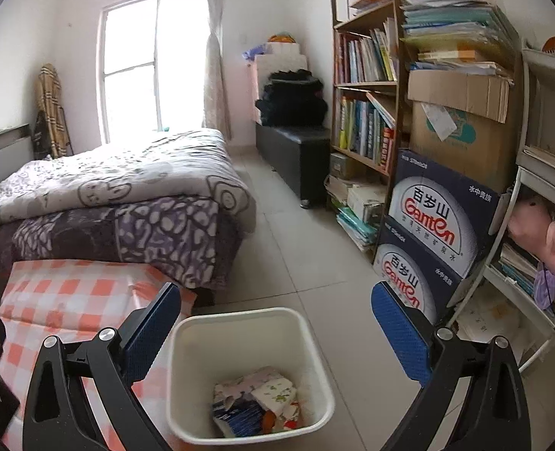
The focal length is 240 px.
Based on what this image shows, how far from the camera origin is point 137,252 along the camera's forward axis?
20.50 inches

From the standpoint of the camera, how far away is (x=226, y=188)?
64.4 centimetres

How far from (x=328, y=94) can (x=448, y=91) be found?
1.345 m

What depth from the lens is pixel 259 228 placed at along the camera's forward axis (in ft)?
3.758

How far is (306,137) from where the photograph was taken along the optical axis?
1.178 metres

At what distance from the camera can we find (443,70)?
36.4 cm

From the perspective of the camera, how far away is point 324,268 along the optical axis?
0.884 m

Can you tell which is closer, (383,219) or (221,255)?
(221,255)

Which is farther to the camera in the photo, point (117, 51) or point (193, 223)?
point (117, 51)

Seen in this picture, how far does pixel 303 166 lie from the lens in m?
1.152

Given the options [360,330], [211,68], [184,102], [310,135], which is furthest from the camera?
[184,102]

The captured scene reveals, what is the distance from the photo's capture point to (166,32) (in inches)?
65.95

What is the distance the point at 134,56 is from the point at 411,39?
2685mm

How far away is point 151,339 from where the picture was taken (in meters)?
0.074

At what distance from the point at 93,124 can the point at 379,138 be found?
2833 mm

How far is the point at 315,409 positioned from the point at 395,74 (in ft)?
2.953

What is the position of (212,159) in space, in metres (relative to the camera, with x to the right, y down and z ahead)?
(-0.219, -0.222, 0.755)

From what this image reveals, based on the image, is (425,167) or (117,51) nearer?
(425,167)

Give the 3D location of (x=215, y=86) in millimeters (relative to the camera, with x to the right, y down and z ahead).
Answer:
(-616, -1384, 1996)

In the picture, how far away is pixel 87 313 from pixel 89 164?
1.090m

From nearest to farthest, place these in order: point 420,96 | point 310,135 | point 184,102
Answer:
1. point 420,96
2. point 310,135
3. point 184,102

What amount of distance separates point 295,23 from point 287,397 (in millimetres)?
2768

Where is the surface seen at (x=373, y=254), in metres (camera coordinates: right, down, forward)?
(0.405, 0.125, 0.934)
